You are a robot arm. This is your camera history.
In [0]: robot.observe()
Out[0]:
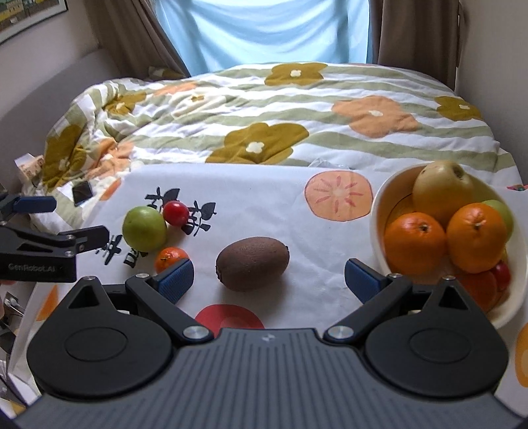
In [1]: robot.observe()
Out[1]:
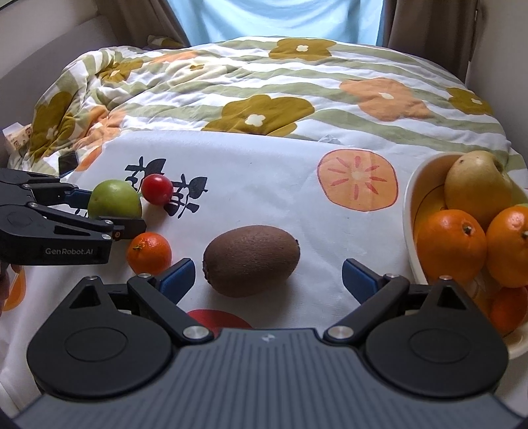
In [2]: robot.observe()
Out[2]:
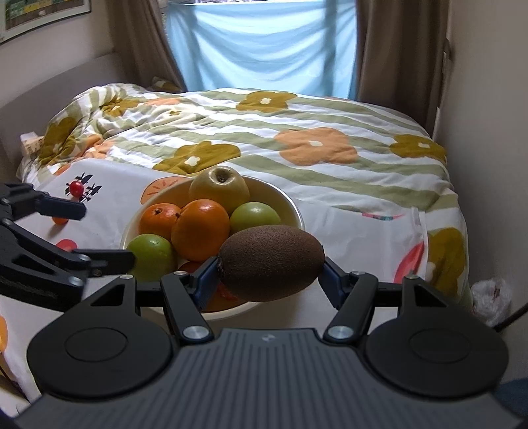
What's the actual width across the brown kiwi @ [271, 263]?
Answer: Side to side, the width of the brown kiwi @ [271, 263] is about 0.041 m.
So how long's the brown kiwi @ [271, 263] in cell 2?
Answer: Measured along its longest side, the brown kiwi @ [271, 263] in cell 2 is about 0.057 m.
